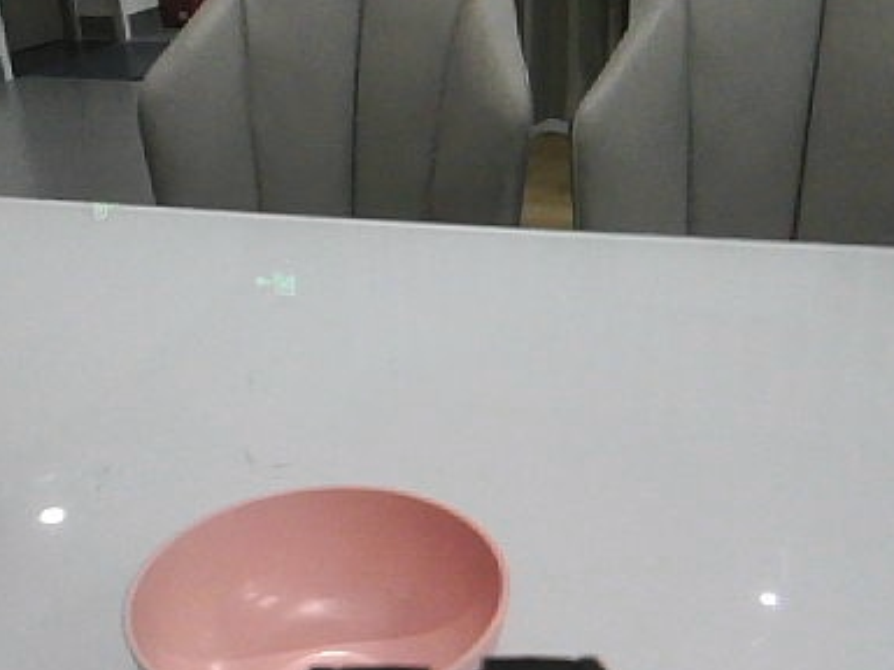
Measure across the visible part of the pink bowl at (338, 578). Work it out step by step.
Actual size ≈ 13.1 cm
Opposite edges: (139, 663), (507, 570)
Size in the image = sqrt((507 - 139)^2 + (663 - 570)^2) = 380 px
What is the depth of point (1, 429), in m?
0.64
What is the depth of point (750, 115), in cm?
123.7
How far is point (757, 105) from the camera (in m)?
1.24
